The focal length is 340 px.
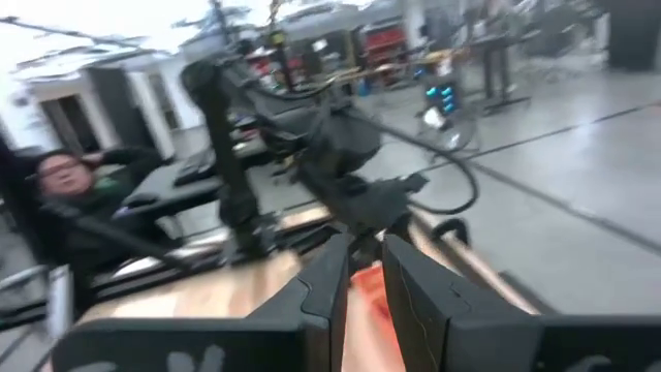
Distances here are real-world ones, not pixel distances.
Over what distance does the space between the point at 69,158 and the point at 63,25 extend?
11.669 ft

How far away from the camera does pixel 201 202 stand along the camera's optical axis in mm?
1108

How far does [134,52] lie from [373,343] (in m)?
4.95

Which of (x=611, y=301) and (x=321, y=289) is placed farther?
(x=611, y=301)

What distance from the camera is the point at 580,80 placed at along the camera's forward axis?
16.976 ft

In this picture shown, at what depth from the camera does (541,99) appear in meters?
4.70

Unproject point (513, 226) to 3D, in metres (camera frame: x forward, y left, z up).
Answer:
(2.125, -1.167, -0.250)

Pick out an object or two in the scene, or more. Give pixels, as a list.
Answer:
- person (52, 196)

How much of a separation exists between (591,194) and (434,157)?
4.900 feet

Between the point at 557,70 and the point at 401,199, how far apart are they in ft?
18.63

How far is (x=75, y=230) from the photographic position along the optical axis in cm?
66.4

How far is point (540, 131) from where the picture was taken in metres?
3.55

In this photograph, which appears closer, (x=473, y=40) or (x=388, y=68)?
(x=473, y=40)

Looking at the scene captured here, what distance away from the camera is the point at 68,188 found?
1383 mm

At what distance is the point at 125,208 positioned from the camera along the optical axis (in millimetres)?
1063

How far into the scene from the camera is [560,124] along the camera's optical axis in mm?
3607

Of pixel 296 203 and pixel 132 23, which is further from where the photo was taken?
pixel 132 23

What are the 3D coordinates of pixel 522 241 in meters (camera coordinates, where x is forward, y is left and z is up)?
(1.976, -1.135, -0.319)
